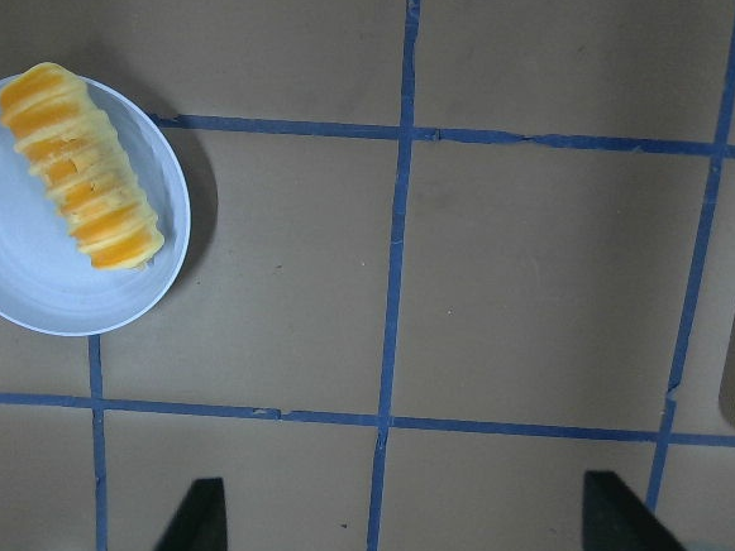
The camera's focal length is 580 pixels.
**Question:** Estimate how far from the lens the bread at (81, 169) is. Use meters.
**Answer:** 0.404 m

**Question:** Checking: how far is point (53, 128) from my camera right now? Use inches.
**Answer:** 15.6 in

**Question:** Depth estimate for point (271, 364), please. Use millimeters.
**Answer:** 491 mm

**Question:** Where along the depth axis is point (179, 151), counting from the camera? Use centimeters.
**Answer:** 45.3 cm

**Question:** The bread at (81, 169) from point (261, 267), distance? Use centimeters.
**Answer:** 14.8 cm

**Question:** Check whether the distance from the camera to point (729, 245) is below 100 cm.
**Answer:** yes

